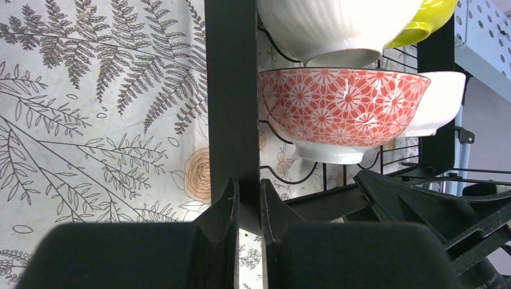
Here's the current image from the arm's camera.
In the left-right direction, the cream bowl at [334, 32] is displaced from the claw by 4.9 centimetres to the right.
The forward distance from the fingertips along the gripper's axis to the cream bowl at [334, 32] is 7.0 centimetres.
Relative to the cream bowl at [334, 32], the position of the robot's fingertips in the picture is lower.
